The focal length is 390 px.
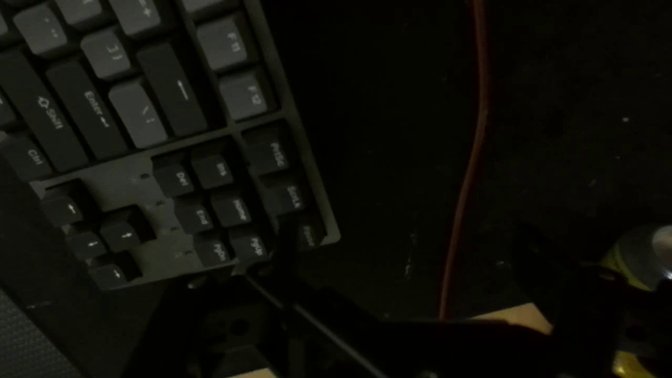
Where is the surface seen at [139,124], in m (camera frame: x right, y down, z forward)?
(-0.073, -0.025, 0.142)

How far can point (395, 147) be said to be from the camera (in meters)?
0.177

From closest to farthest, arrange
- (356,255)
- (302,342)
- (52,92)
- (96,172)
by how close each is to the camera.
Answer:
1. (302,342)
2. (52,92)
3. (96,172)
4. (356,255)

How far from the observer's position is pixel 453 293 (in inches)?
8.57

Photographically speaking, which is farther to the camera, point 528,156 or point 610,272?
point 528,156

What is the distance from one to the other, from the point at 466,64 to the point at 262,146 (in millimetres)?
92

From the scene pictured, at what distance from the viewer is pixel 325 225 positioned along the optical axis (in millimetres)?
165

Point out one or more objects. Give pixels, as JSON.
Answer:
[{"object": "red cable", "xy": [480, 116]}]

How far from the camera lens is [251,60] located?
128 mm

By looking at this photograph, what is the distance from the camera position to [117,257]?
178 millimetres

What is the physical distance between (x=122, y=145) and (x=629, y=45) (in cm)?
20.7

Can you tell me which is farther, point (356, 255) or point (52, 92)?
point (356, 255)

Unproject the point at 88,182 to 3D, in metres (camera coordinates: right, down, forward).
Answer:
(-0.107, -0.004, 0.167)

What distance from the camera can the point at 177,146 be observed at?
152 millimetres

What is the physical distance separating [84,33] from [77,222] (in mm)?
84

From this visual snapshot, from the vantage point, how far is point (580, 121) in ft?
0.568

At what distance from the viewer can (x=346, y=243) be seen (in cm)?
20.1

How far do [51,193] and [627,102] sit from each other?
0.253 meters
